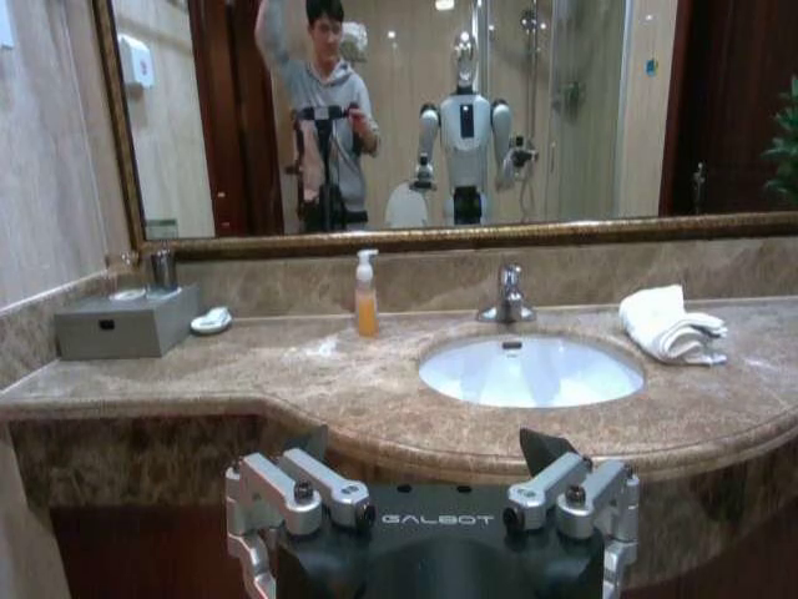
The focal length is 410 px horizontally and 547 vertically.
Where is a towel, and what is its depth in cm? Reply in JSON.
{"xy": [668, 326], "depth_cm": 69.0}
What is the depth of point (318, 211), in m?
1.813
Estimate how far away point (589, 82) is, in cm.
269.8
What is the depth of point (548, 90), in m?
2.734
